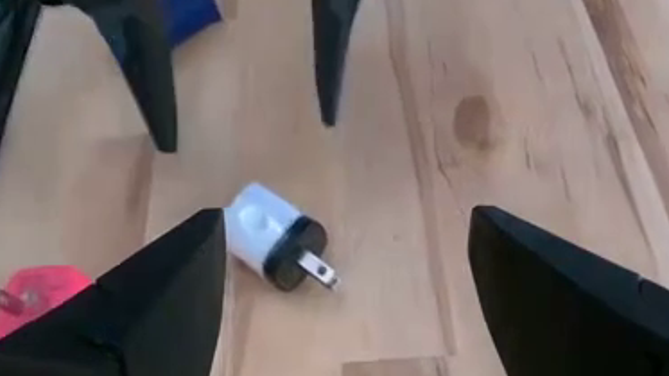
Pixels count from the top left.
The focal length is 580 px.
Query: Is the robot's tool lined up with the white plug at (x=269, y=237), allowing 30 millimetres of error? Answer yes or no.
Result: no
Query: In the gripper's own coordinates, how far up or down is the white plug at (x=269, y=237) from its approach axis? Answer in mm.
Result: Move 61 millimetres down.
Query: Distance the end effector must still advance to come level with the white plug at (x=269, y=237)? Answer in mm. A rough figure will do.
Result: 98 millimetres along the approach axis.
